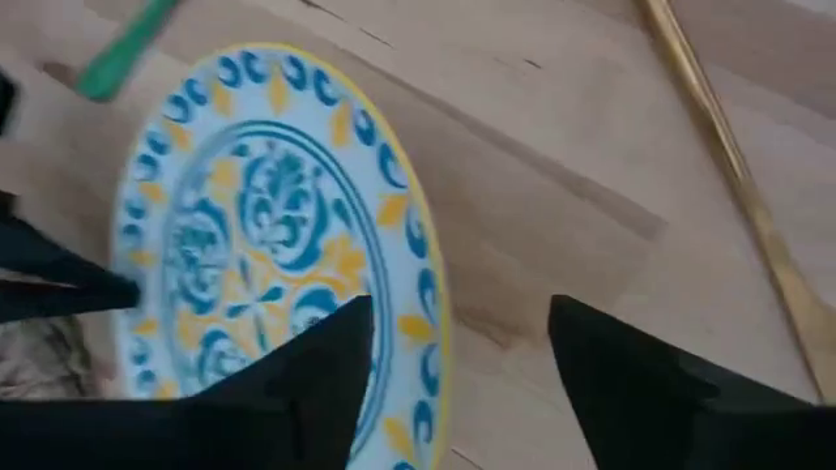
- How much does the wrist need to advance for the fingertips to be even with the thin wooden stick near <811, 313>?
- around 3.6 cm
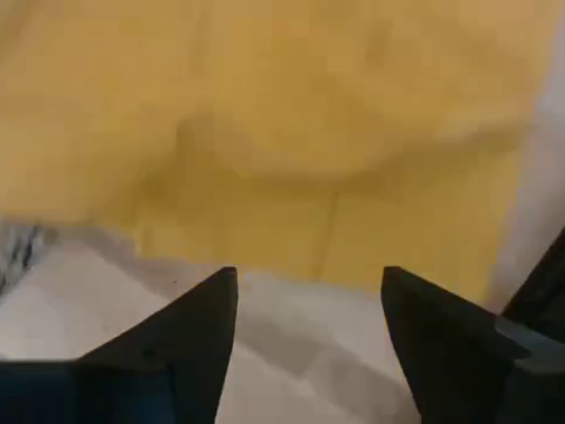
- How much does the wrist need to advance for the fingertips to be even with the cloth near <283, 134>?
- around 12.8 cm
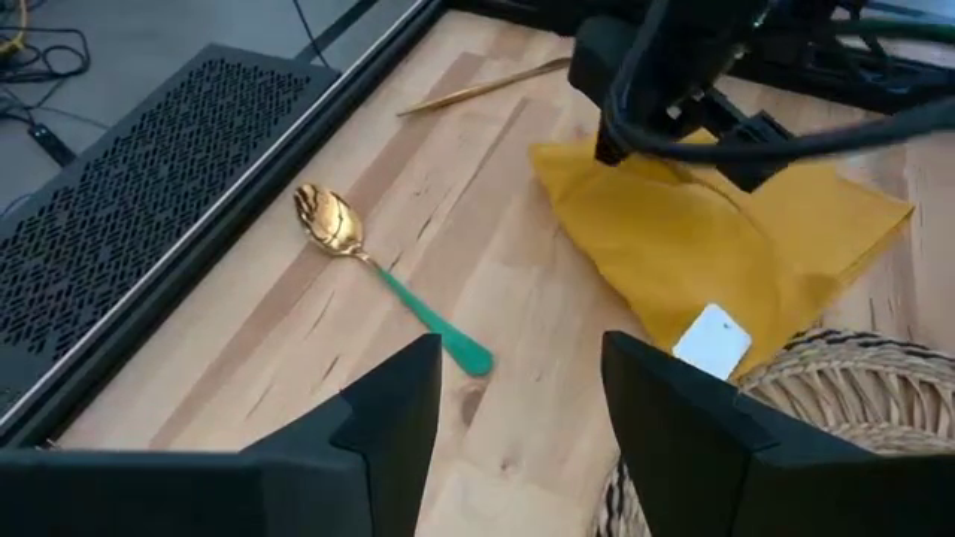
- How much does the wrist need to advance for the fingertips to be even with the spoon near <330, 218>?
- around 26.0 cm
